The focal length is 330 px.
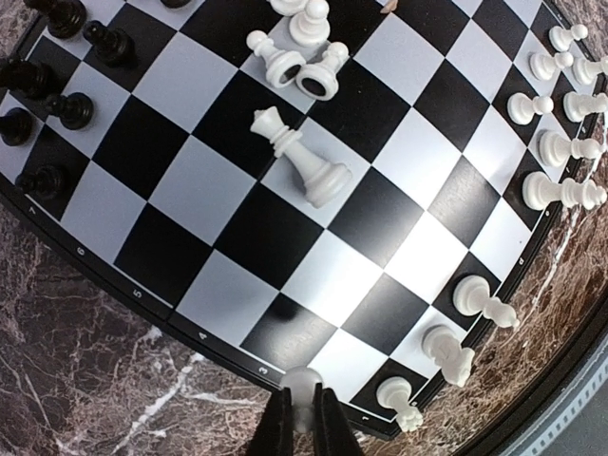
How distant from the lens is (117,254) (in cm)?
12.2

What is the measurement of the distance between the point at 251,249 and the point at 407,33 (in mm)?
114

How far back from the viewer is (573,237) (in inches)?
6.59

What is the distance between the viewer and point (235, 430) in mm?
161

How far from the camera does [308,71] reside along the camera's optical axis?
10.5 centimetres

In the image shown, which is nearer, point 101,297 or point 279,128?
point 279,128

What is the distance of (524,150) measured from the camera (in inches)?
5.26

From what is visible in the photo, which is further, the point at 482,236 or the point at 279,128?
the point at 482,236

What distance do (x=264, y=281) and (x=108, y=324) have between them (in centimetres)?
8.8

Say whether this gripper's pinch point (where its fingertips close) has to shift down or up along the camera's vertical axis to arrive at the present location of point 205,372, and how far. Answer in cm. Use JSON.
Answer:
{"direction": "down", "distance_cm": 1.9}

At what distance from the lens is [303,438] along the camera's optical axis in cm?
16.6

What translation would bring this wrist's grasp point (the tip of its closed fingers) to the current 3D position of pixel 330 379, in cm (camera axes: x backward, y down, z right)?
(-5.0, 1.6, 1.4)

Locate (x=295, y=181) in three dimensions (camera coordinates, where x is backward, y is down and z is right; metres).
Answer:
(-0.125, -0.018, 0.000)

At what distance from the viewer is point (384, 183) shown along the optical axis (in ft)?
0.422

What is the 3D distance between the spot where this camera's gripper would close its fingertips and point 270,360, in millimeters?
47

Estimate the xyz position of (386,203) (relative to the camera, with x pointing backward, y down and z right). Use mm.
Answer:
(-130, -11, 37)

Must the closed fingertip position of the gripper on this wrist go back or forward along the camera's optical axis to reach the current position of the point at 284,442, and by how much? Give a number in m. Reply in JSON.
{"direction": "back", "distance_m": 0.025}

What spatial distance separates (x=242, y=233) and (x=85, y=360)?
120mm

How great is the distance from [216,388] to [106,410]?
0.245ft

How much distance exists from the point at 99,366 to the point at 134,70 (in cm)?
15.0

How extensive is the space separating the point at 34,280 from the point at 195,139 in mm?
120

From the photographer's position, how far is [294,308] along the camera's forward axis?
0.134 meters

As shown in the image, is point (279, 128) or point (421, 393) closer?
point (279, 128)

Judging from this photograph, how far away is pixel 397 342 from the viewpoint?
0.467 ft

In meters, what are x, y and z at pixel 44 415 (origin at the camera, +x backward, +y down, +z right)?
(-0.147, 0.124, -0.168)
